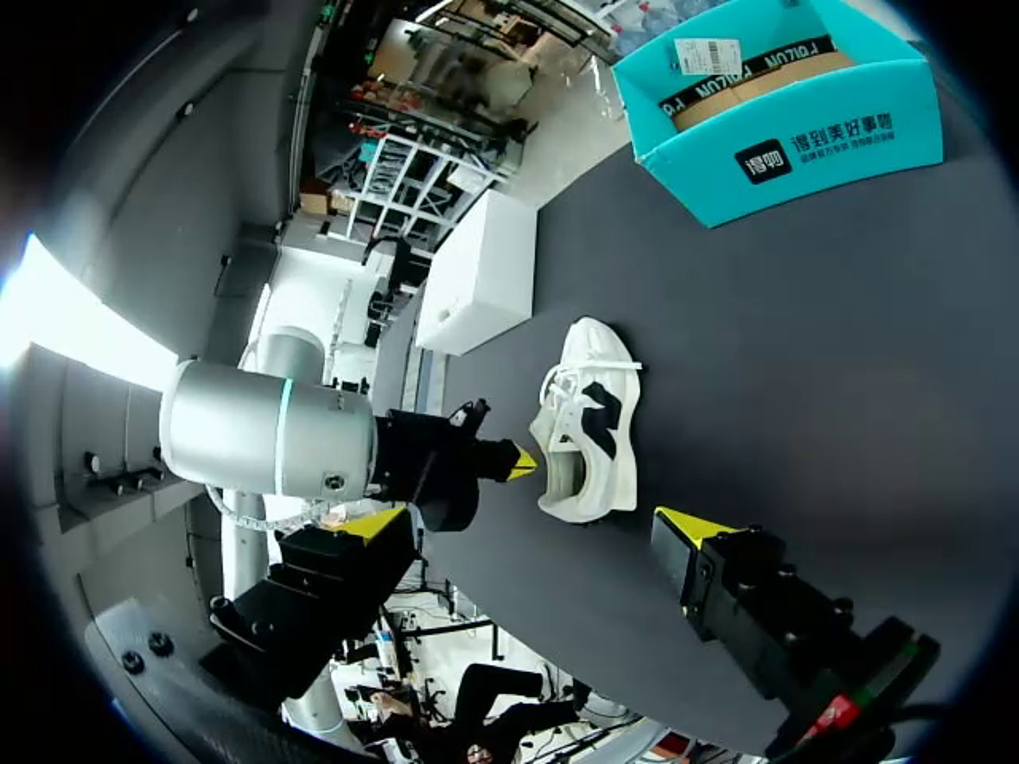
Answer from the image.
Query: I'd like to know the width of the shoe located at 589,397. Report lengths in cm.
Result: 12.7 centimetres
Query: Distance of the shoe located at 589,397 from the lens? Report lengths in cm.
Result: 42.1 centimetres
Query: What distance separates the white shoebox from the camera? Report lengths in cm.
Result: 61.9 centimetres
